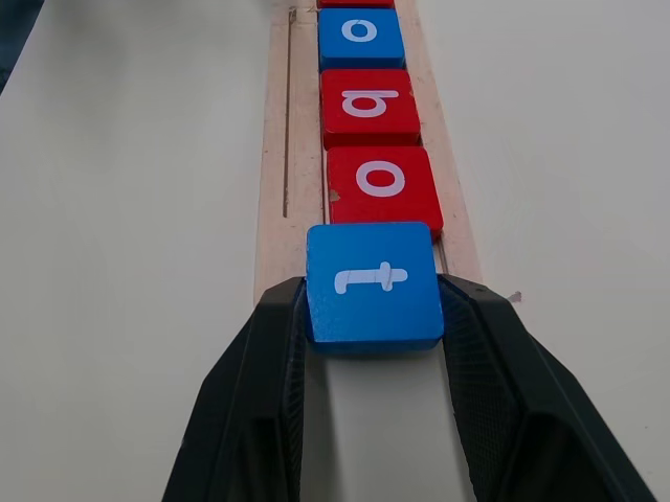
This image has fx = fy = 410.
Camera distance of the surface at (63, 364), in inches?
4.2 in
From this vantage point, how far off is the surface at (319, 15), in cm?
16.1 cm
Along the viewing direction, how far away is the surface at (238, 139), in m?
0.142 m
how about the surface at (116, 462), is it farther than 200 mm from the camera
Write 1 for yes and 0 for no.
0
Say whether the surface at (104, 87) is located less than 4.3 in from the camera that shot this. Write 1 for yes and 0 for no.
0
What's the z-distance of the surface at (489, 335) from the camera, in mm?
70 mm
